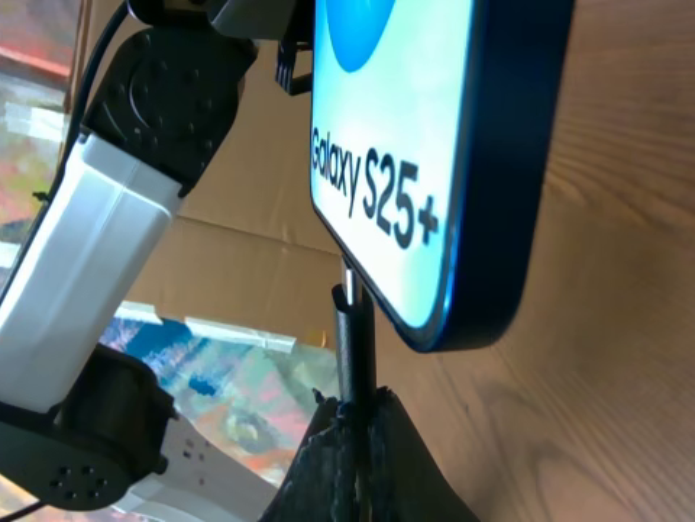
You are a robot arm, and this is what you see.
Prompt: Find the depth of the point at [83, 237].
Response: 23.9 cm

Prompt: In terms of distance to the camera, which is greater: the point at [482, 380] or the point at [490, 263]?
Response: the point at [482, 380]

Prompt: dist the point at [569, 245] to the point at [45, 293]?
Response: 41.1 cm

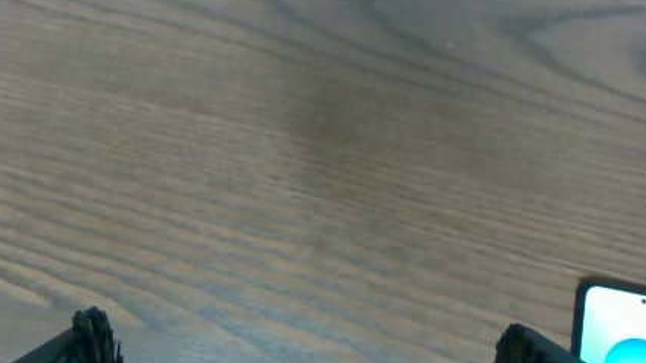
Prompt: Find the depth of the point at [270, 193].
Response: 32.3 cm

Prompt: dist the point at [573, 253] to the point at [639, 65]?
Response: 14.6 cm

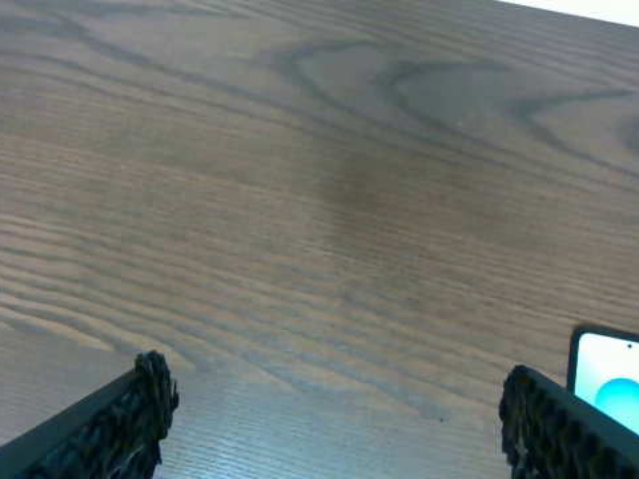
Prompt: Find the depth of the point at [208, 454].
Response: 29.5 cm

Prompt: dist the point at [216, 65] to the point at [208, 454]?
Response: 29.8 cm

